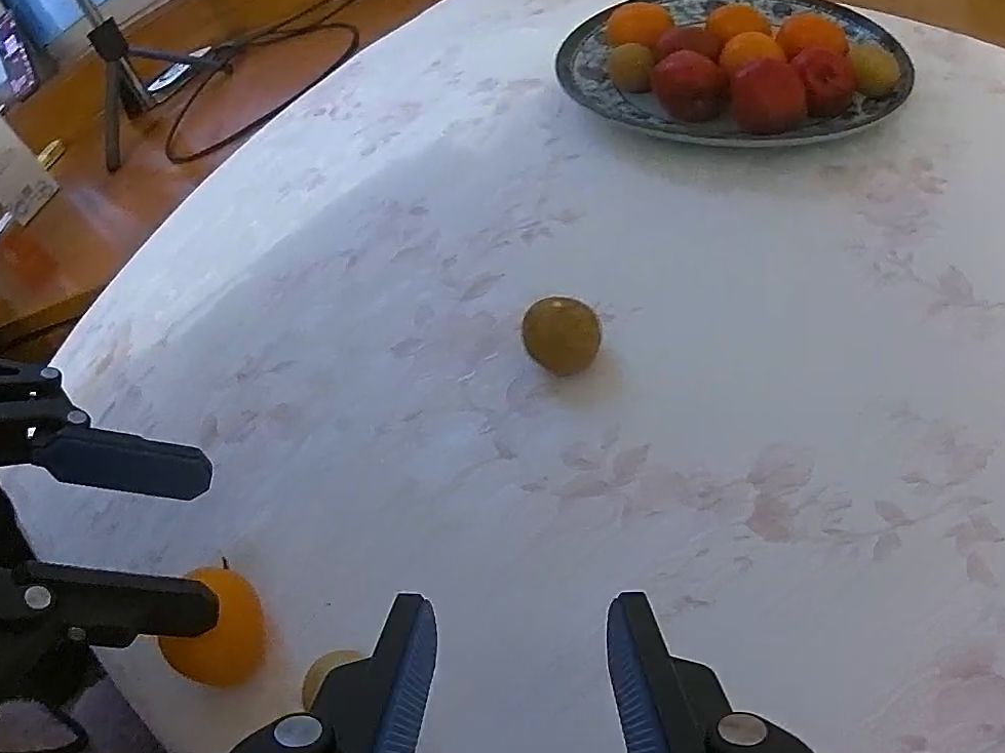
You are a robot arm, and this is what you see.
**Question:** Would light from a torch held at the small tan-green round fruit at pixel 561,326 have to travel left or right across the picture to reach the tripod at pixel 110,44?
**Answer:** left

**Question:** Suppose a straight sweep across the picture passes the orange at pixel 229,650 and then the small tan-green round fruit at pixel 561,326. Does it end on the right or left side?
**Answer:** right

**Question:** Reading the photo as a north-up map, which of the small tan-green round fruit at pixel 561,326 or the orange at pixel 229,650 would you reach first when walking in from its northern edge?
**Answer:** the small tan-green round fruit

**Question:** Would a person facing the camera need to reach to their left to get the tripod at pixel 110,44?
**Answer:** no

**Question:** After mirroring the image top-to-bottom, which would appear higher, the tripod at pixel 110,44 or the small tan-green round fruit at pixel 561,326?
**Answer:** the small tan-green round fruit

